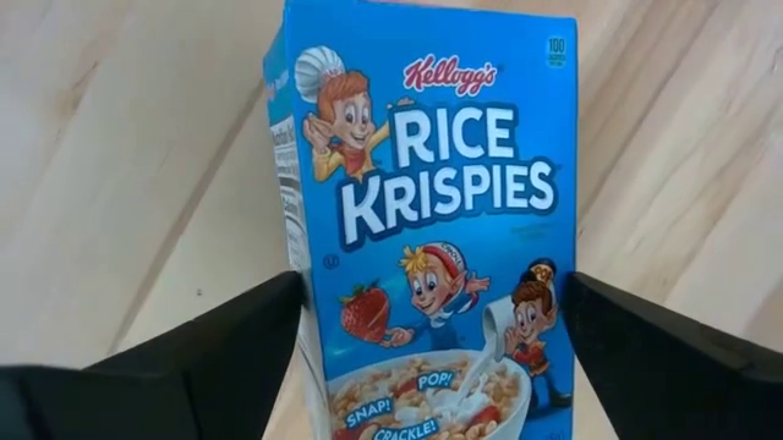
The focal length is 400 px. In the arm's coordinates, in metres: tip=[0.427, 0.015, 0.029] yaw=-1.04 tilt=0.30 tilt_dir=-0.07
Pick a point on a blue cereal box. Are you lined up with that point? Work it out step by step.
Blue cereal box: at (427, 232)
Where the gripper would land: (434, 289)
Offset right in the picture ~ -0.005 m
Offset up in the picture ~ 0.018 m
Picture right, in the arm's axes = (cos(yaw), sin(yaw)) = (cos(-1.04), sin(-1.04)) = (0.506, -0.862)
Picture up, in the arm's axes = (-sin(yaw), cos(yaw)) = (0.862, 0.506)
Move = offset right * picture right + offset up * picture up = -0.005 * (0.506, -0.862) + 0.018 * (0.862, 0.506) = (0.013, 0.013) m
Target = tip + move = (0.427, 0.015) + (0.013, 0.013) = (0.440, 0.028) m
Distance to move = sqrt(0.013**2 + 0.013**2) = 0.018 m
Lined up (within 0.02 m)? 0.018 < 0.02, so yes
